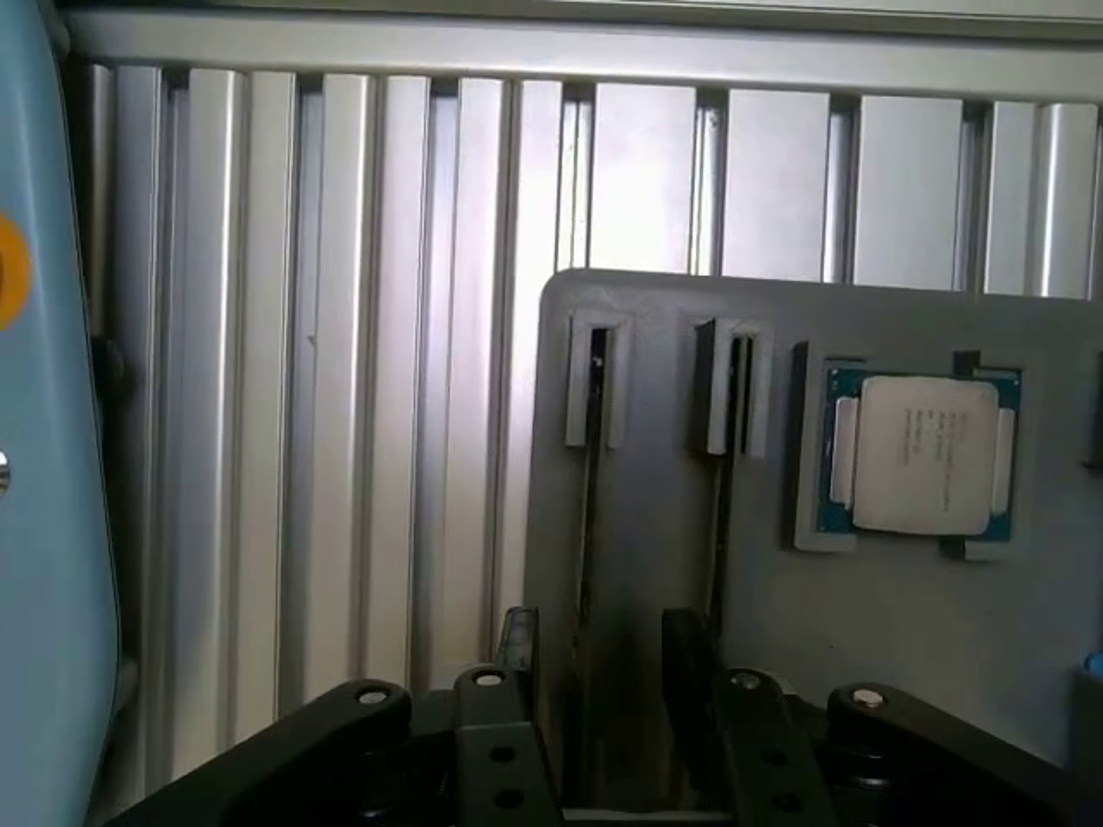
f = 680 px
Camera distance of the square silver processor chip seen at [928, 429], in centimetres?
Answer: roughly 18.0 centimetres
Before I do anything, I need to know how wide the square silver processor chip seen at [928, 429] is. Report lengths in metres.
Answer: roughly 0.038 metres
